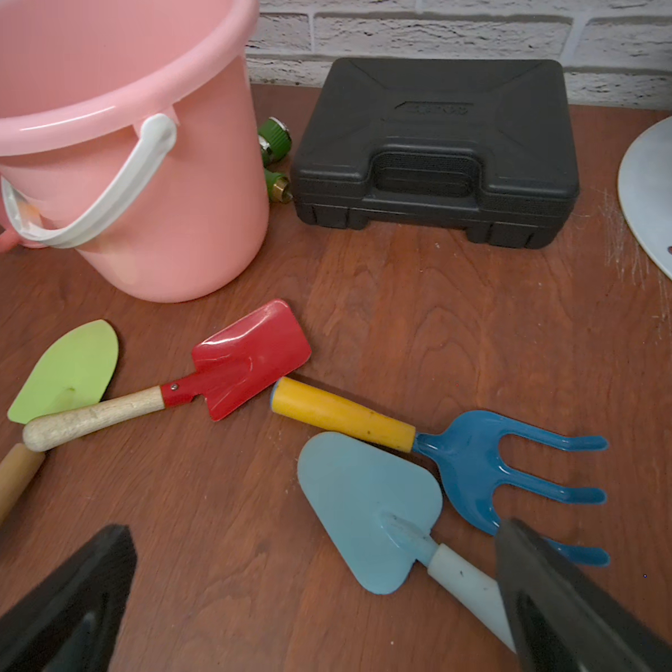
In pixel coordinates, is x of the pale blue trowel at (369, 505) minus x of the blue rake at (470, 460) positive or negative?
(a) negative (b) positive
(a)
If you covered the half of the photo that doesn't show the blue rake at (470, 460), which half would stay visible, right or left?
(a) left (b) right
(b)
